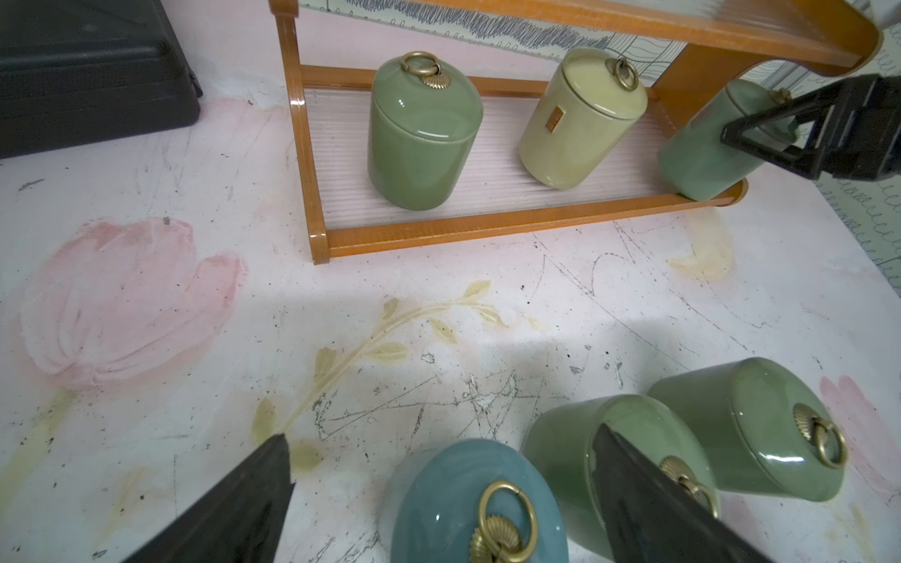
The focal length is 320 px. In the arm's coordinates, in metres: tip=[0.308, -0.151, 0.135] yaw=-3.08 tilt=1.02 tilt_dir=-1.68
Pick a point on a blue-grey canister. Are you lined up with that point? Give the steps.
Blue-grey canister: at (468, 492)
Going straight down, the gripper lands at: (394, 461)
Offset right in the image ≈ 0.019 m
Offset up in the image ≈ -0.011 m
Image right, in the arm's axes = (cos(yaw), sin(yaw)) = (cos(-3.08), sin(-3.08)) = (-0.998, -0.062)
Image up, in the arm's axes = (-sin(yaw), cos(yaw)) = (0.062, -0.998)
Move = offset right · image right + offset up · image up = 0.019 · (-0.998, -0.062) + (-0.011) · (0.062, -0.998) = (-0.020, 0.010) m
New position = tip + move = (0.308, -0.151) + (-0.020, 0.010) = (0.288, -0.141) m
Length of the move = √((-0.020)² + 0.010²) = 0.022 m
Lined up (within 0.02 m)? 0.022 ≥ 0.02, so no
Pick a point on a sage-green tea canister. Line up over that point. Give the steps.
Sage-green tea canister: at (696, 150)
Going straight down, the gripper lands at: (394, 461)
Offset right in the image ≈ 0.281 m
Offset up in the image ≈ 0.259 m
Image right, in the arm's axes = (cos(yaw), sin(yaw)) = (cos(-3.08), sin(-3.08)) = (-0.998, -0.062)
Image up, in the arm's axes = (-sin(yaw), cos(yaw)) = (0.062, -0.998)
Move = offset right · image right + offset up · image up = 0.281 · (-0.998, -0.062) + 0.259 · (0.062, -0.998) = (-0.264, -0.276) m
New position = tip + move = (0.308, -0.151) + (-0.264, -0.276) = (0.044, -0.427) m
Length of the move = √((-0.264)² + (-0.276)²) = 0.382 m
Lined up already (within 0.02 m)? 0.382 ≥ 0.02, so no
